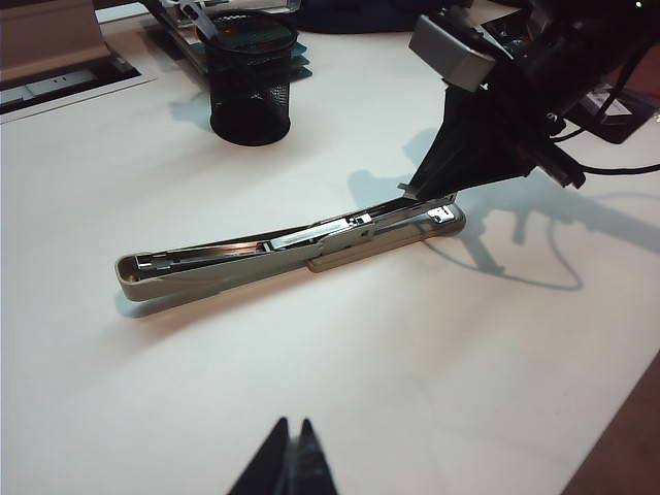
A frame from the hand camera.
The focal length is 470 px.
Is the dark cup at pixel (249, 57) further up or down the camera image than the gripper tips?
Up

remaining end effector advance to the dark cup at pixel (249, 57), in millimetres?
397 mm

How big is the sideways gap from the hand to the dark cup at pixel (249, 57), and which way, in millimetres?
Left: 77 mm

